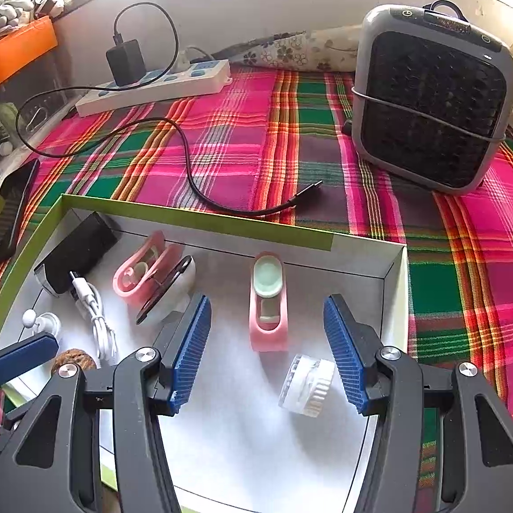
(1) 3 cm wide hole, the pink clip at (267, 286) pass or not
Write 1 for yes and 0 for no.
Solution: 1
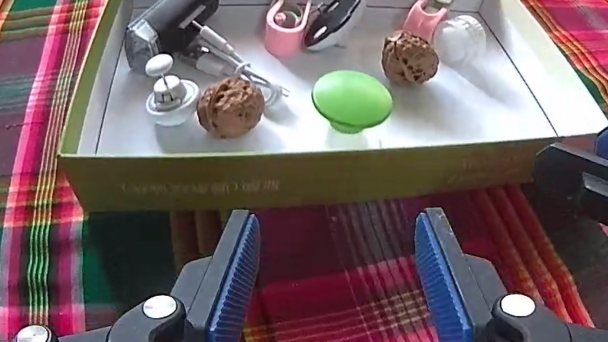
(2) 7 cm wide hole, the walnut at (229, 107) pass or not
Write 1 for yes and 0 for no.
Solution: 1
